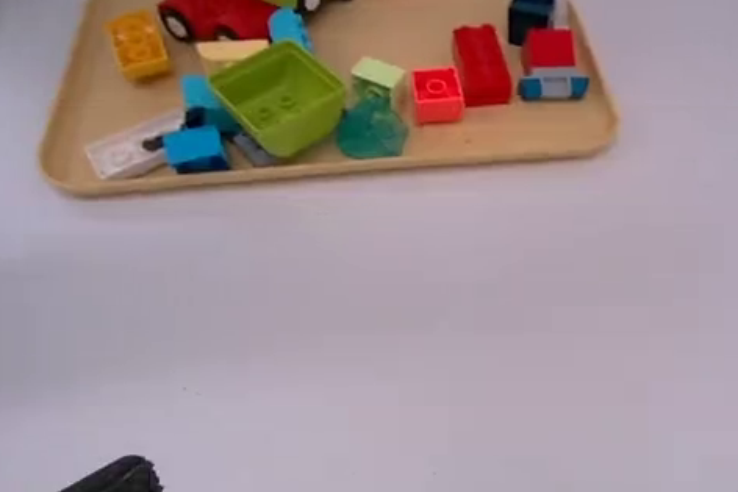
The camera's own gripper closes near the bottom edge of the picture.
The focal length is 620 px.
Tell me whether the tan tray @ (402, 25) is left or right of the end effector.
left
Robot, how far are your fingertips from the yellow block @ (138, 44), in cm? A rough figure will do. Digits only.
44
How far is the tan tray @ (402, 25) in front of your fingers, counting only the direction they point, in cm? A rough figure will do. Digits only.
44
